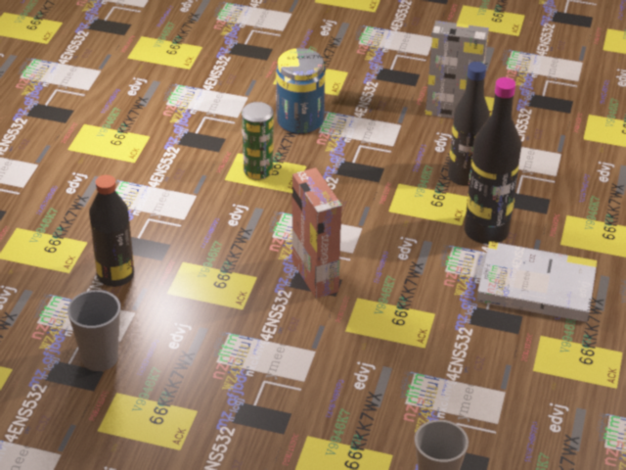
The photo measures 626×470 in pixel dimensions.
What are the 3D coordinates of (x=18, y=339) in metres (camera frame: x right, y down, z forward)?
(-0.452, 0.160, 2.157)

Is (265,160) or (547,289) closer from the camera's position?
(547,289)

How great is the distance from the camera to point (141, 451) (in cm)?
199.9

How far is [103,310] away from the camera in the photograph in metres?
2.107

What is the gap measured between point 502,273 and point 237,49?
78.7 cm

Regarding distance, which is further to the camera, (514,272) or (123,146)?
(123,146)

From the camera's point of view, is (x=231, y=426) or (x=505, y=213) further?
(x=505, y=213)

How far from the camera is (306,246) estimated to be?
2.203m

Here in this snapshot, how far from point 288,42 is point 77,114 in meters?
0.449

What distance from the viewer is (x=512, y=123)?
2.198 m

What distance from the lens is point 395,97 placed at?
2629 millimetres

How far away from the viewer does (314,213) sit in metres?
2.125

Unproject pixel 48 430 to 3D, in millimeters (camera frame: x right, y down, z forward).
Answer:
(-381, 281, 2025)

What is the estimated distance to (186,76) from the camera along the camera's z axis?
266.7 centimetres

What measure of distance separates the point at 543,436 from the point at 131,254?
701mm

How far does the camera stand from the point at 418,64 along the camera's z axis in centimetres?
270.9

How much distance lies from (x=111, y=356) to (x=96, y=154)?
51.5cm
